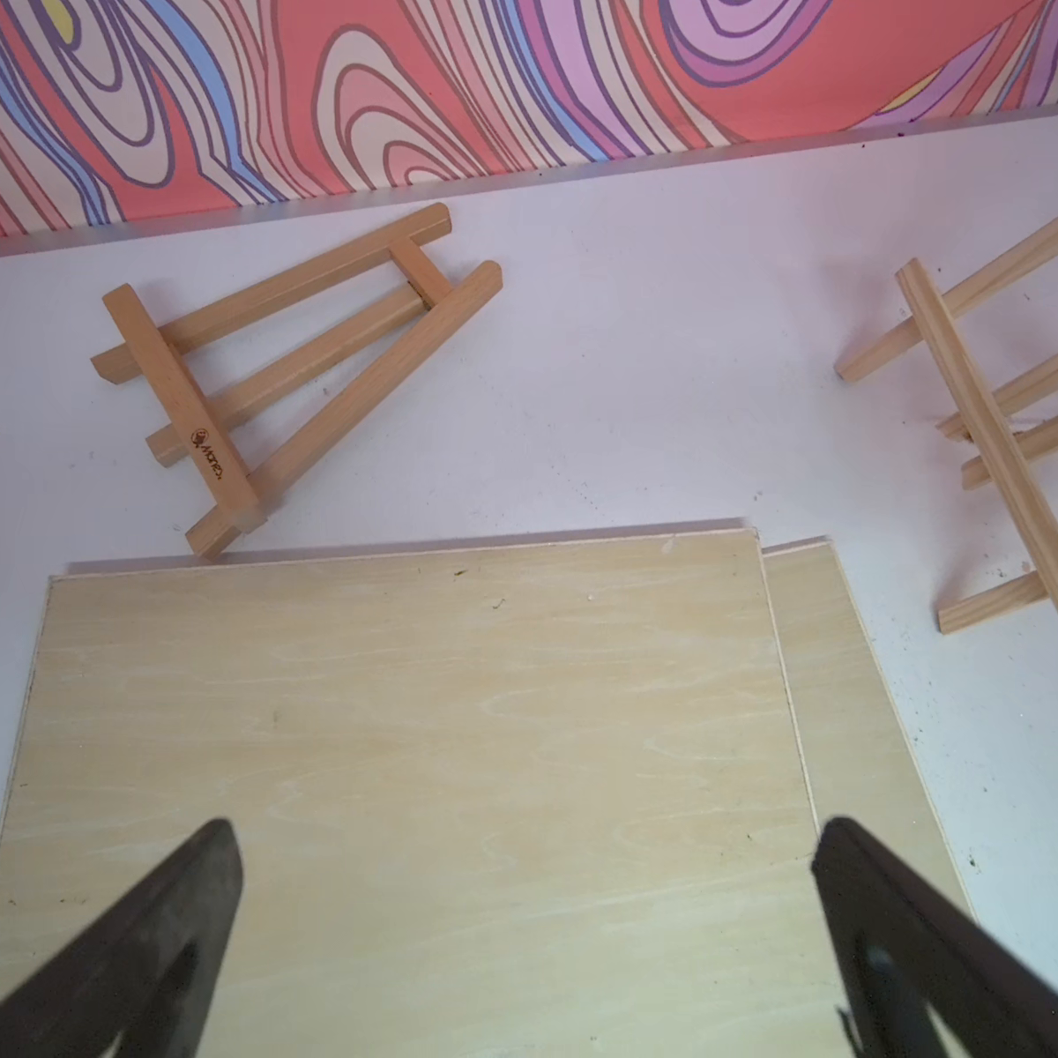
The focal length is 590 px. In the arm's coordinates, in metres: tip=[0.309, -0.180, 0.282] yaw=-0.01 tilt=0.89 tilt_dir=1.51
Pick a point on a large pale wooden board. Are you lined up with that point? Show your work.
Large pale wooden board: pixel (490, 747)
Spot straight below the gripper: (498, 819)
Error right in the image ≈ -0.005 m
Error up in the image ≈ 0.037 m
Image right, in the arm's axes = (cos(yaw), sin(yaw)) = (cos(-0.01), sin(-0.01)) = (1.000, -0.010)
Image up, in the arm's axes = (-sin(yaw), cos(yaw)) = (0.010, 1.000)
Move = error right × image right + error up × image up = -0.005 × (1.000, -0.010) + 0.037 × (0.010, 1.000) = (-0.005, 0.037) m
Goal = tip + move = (0.309, -0.180) + (-0.005, 0.037) = (0.304, -0.143) m
Distance to move = √((-0.005)² + 0.037²) = 0.037 m
Lined up (within 0.02 m)? 0.037 ≥ 0.02, so no
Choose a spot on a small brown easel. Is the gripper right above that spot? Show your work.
Small brown easel: pixel (155, 346)
Spot straight below the gripper: (498, 819)
Error right in the image ≈ -0.230 m
Error up in the image ≈ 0.264 m
Image right, in the arm's axes = (cos(yaw), sin(yaw)) = (cos(-0.01), sin(-0.01)) = (1.000, -0.010)
Image up, in the arm's axes = (-sin(yaw), cos(yaw)) = (0.010, 1.000)
Move = error right × image right + error up × image up = -0.230 × (1.000, -0.010) + 0.264 × (0.010, 1.000) = (-0.227, 0.266) m
Goal = tip + move = (0.309, -0.180) + (-0.227, 0.266) = (0.082, 0.086) m
Distance to move = √((-0.227)² + 0.266²) = 0.350 m
Lined up (within 0.02 m)? 0.350 ≥ 0.02, so no
